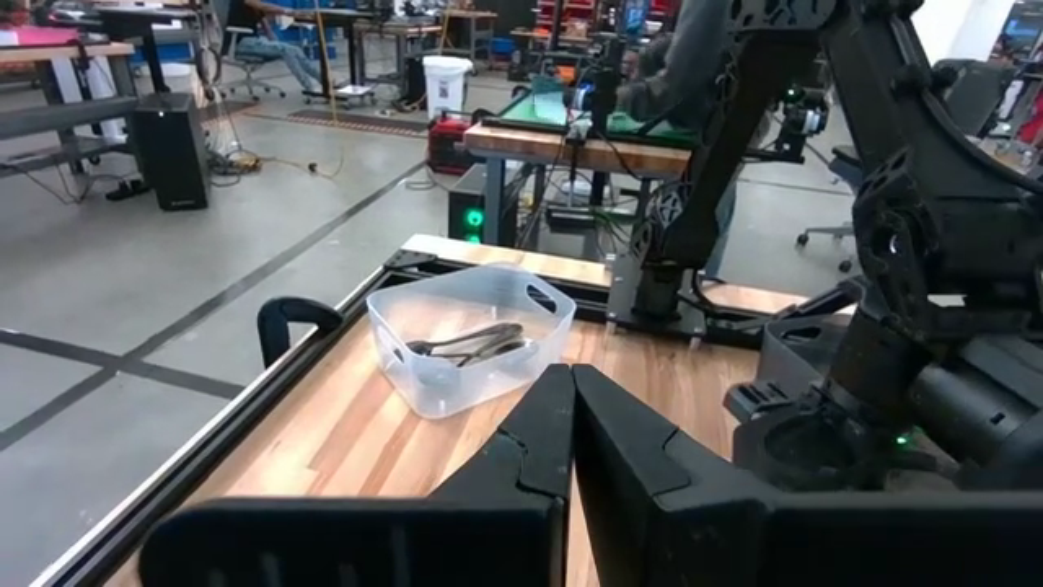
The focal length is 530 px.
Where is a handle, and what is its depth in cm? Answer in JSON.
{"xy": [284, 310], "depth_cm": 60.2}
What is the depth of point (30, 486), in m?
1.436
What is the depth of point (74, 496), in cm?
141.4
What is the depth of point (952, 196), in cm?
28.0
